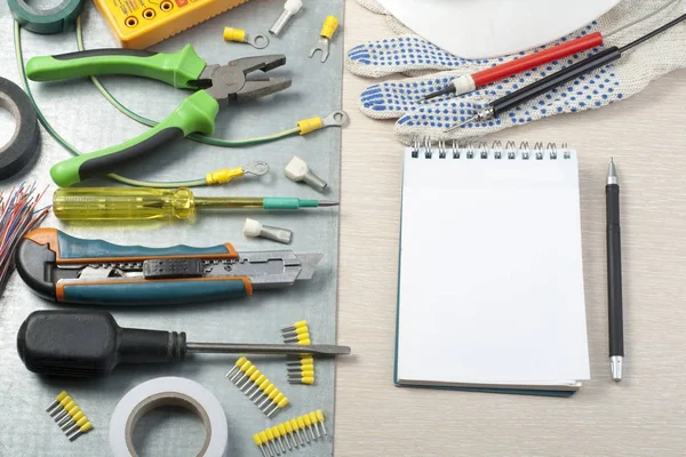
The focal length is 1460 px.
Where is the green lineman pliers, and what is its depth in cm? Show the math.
Position in the image: (164, 72)
Edges: (31, 79), (289, 79)
Apparent size = 289 - 31 = 258 px
True size ≈ 17.1 cm
Distance = focal length · true size / apparent size = 1460 · 17.1 / 258 = 96.8 cm
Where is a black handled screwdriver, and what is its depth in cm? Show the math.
Position in the image: (120, 344)
Edges: (17, 342), (349, 351)
Apparent size = √((349 - 17)² + (351 - 342)²) = 332 px
True size ≈ 19.8 cm
Distance = focal length · true size / apparent size = 1460 · 19.8 / 332 = 87.1 cm
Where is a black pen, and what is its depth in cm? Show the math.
Position in the image: (614, 273)
Edges: (612, 161), (616, 378)
Apparent size = √((616 - 612)² + (378 - 161)²) = 217 px
True size ≈ 13.9 cm
Distance = focal length · true size / apparent size = 1460 · 13.9 / 217 = 93.5 cm
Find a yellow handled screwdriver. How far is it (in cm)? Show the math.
Position in the image: (158, 203)
Edges: (53, 203), (336, 203)
Apparent size = 336 - 53 = 283 px
True size ≈ 18.1 cm
Distance = focal length · true size / apparent size = 1460 · 18.1 / 283 = 93.4 cm
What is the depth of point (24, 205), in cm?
93.8
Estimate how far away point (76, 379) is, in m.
0.896
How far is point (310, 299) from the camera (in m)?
0.930
